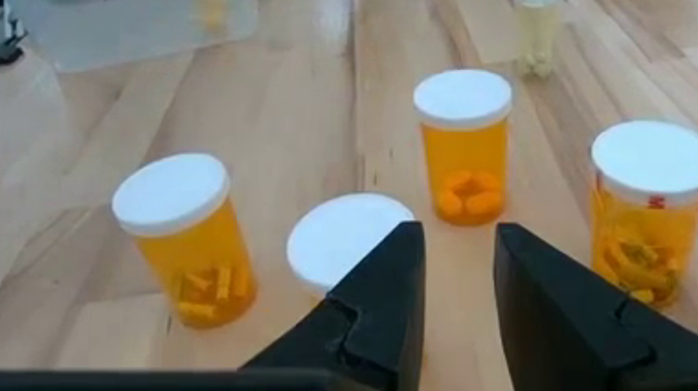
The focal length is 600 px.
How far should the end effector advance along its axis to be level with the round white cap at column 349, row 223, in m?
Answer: 0.087
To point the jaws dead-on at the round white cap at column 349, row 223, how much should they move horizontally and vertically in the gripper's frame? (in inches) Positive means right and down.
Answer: (-1.2, 1.7)
